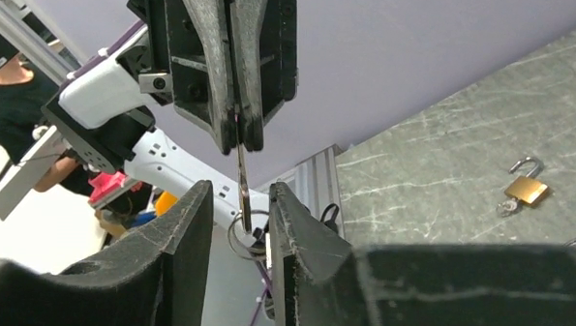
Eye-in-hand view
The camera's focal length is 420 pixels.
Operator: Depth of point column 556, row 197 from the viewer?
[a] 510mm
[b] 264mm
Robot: a
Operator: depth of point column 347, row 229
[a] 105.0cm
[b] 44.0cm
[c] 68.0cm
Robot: c
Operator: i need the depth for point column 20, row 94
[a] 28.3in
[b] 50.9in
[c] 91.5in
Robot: b
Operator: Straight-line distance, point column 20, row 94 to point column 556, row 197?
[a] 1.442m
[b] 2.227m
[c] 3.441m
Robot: a
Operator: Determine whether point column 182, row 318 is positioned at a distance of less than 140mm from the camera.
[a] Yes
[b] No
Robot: a
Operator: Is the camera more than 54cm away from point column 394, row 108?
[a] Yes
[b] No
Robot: a
